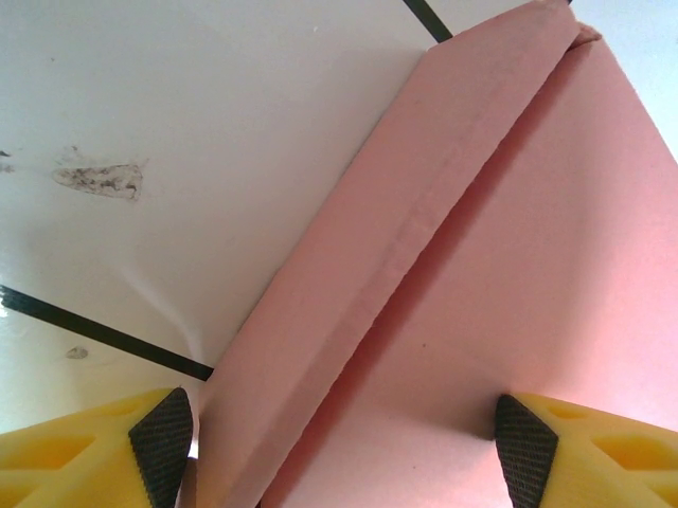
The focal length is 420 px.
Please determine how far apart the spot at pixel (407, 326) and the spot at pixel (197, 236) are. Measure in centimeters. 5.0 centimeters
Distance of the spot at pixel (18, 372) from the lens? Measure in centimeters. 8.6 centimeters
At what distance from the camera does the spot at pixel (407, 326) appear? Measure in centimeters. 7.3 centimeters
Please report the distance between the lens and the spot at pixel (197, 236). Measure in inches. 3.6 inches
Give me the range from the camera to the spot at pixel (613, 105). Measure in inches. 2.9 inches
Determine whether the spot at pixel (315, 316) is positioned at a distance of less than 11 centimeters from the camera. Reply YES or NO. YES
